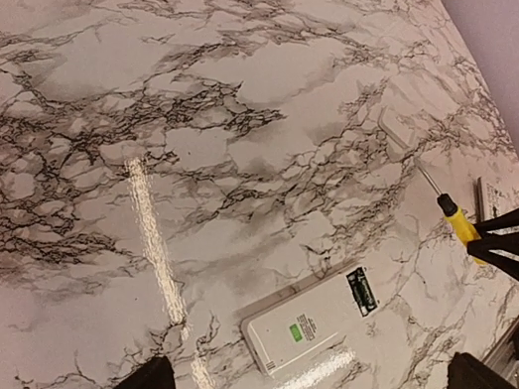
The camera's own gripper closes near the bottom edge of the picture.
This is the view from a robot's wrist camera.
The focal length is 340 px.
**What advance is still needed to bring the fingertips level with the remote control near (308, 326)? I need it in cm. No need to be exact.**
14 centimetres

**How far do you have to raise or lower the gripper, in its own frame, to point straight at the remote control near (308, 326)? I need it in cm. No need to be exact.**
Down: 12 centimetres

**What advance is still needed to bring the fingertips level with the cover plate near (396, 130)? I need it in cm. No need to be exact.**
36 centimetres

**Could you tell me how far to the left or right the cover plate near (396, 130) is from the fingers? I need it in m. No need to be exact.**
Right: 0.11 metres

